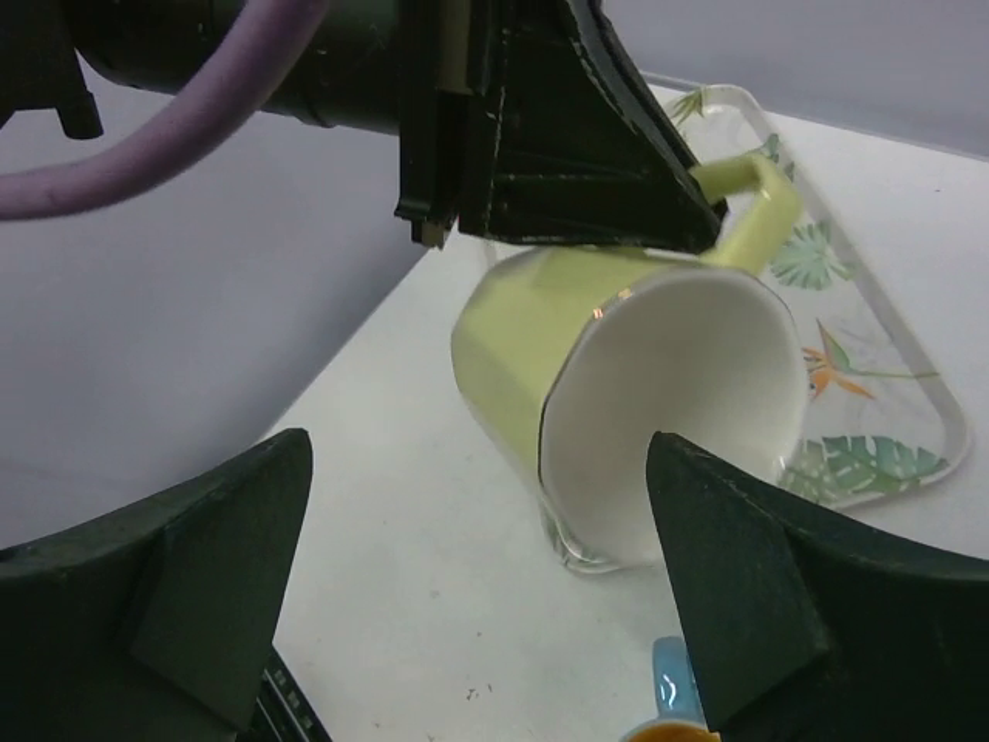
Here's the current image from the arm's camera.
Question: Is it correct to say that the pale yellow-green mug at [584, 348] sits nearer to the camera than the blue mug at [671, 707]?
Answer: yes

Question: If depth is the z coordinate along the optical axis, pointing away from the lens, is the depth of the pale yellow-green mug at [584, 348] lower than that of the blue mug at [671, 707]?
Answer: yes

